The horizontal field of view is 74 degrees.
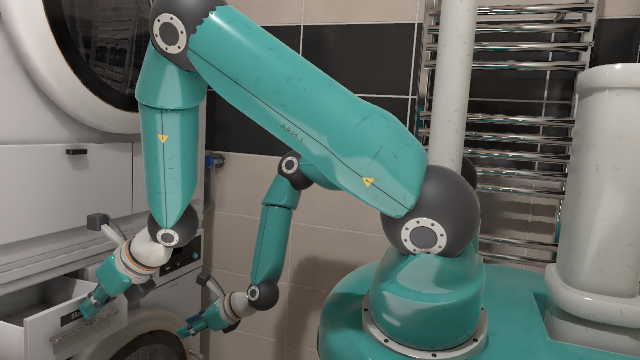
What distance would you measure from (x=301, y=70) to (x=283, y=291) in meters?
1.047

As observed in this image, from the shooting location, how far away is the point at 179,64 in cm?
46.6

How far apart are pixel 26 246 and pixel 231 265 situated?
759 millimetres

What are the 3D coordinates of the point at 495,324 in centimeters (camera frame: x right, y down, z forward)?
(24.0, 19.8, 58.3)

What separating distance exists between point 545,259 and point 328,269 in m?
0.596

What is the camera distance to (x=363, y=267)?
2.654ft

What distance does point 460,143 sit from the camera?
2.090ft

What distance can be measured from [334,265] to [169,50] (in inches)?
37.84

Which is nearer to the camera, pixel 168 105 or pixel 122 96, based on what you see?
pixel 168 105

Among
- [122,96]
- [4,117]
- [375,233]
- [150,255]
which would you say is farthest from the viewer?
[375,233]

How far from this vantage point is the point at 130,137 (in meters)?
0.907

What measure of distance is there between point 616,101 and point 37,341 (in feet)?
2.842

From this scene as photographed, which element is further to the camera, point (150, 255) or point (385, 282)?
point (150, 255)

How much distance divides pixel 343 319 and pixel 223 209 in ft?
2.996

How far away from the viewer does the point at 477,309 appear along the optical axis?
0.488 metres

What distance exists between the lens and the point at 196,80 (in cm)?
50.1

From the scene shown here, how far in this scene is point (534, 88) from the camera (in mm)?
1070

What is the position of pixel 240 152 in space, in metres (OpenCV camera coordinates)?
(-0.256, -0.089, 1.372)

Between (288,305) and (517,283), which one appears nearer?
(517,283)

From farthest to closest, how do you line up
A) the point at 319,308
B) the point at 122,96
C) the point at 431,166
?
the point at 319,308 > the point at 122,96 > the point at 431,166

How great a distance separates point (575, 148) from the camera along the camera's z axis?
1.959 feet

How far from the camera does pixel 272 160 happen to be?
1.336 m

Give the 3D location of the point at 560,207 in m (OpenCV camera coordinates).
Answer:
(0.563, 0.064, 0.998)
